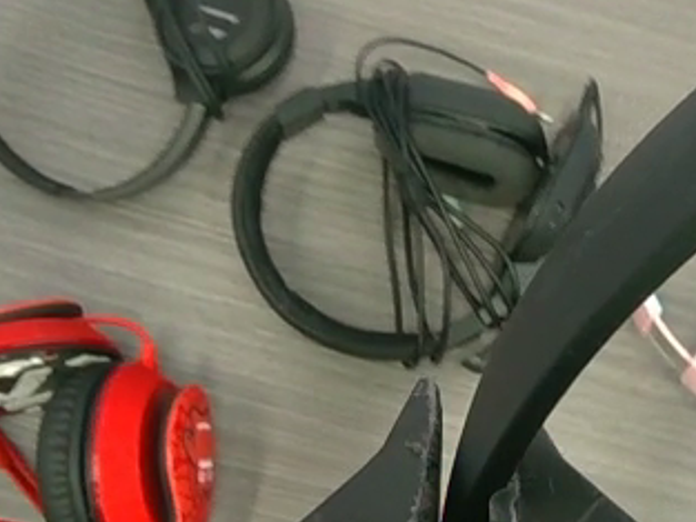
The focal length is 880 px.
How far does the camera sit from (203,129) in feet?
1.570

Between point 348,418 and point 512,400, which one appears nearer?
point 512,400

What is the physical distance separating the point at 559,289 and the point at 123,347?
1.308 feet

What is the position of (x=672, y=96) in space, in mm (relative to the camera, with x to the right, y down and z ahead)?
(195, -100, 507)

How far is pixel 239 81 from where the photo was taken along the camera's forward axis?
466mm

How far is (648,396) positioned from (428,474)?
0.378 metres

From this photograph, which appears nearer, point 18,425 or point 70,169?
point 18,425

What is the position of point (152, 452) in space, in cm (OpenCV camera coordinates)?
(-8.0, 8.0, 37.8)

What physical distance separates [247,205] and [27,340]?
0.117 metres

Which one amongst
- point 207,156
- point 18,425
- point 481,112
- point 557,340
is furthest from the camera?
point 207,156

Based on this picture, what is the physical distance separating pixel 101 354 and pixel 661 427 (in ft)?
0.921

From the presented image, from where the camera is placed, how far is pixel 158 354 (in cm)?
46.6

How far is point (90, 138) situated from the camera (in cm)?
50.7

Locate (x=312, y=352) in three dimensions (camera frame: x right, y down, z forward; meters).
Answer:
(-0.018, 0.048, 0.464)

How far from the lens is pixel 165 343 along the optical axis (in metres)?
0.469

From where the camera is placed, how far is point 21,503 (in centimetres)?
44.2

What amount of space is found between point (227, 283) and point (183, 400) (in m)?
0.101

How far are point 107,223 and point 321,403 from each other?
0.150 metres

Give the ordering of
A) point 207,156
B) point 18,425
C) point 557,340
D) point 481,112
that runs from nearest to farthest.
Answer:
point 557,340, point 481,112, point 18,425, point 207,156

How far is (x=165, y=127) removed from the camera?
0.508 metres

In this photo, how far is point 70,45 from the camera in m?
0.527

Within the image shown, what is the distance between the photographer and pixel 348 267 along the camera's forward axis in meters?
0.479

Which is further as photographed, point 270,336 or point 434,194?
point 270,336
